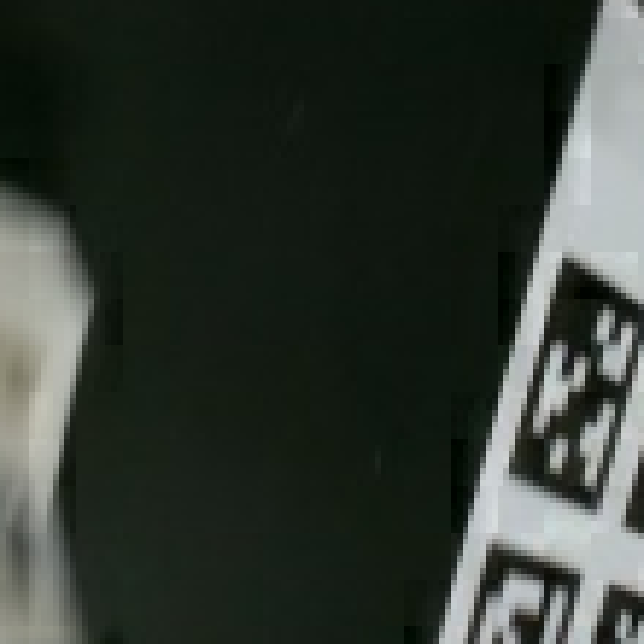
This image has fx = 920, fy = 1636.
Q: What is the distance between the camera and the spot at (436, 436) in centimetres? Answer in a sentence.
A: From the lens, the spot at (436, 436) is about 29.8 centimetres away.
Q: What's the range from the camera to the marker board near (617, 418) in centimetres? Answer in a sentence.
A: The marker board near (617, 418) sits 33.3 centimetres from the camera.
